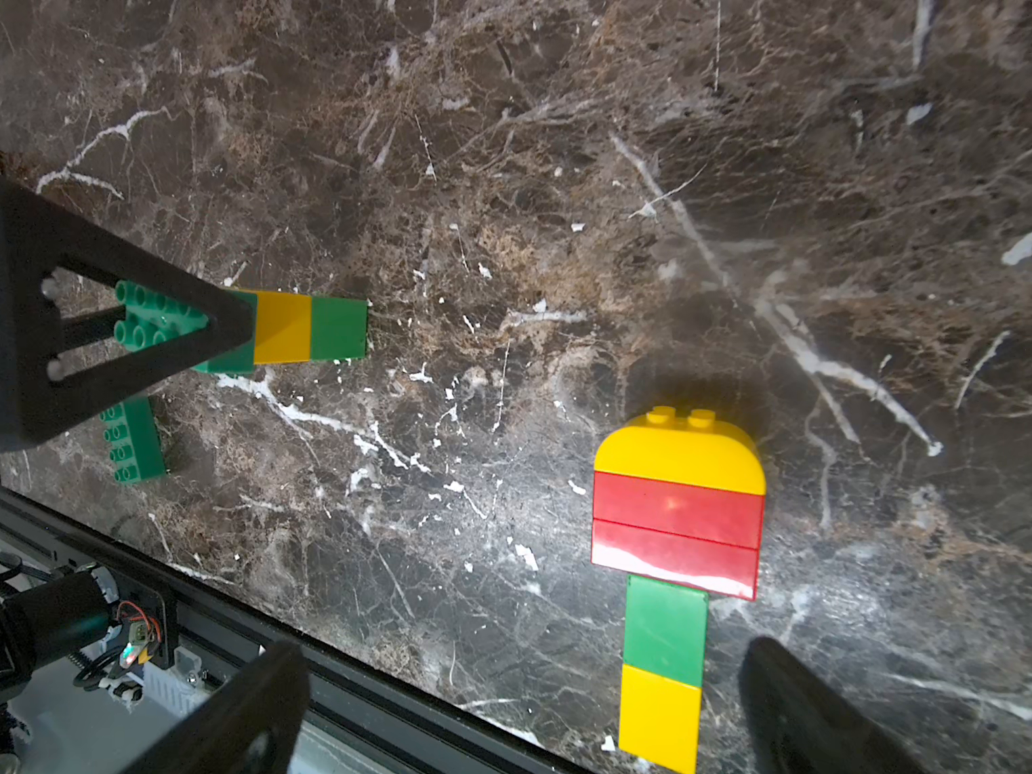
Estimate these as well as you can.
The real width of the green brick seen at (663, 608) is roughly 3 cm.
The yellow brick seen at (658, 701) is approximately 3 cm in width.
